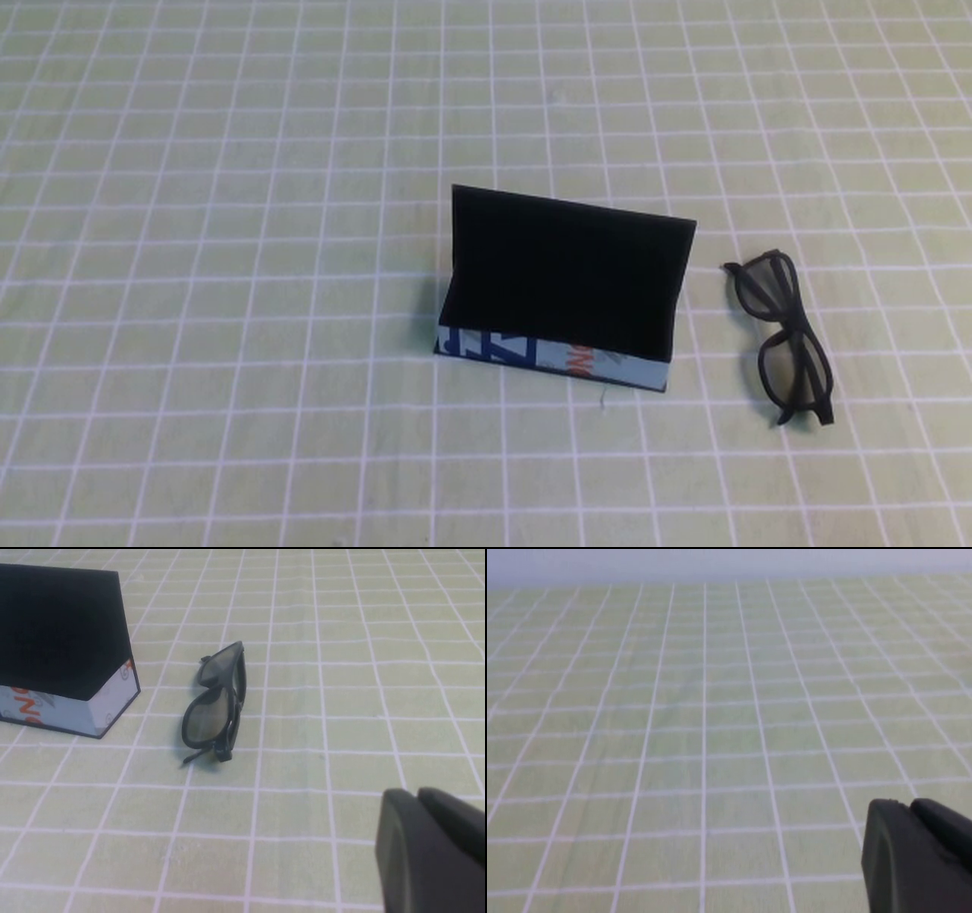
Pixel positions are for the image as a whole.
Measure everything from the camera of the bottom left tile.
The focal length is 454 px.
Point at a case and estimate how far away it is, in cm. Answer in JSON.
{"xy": [65, 647], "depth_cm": 38.0}
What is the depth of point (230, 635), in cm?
48.2
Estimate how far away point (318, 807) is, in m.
0.302
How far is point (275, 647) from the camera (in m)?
0.459
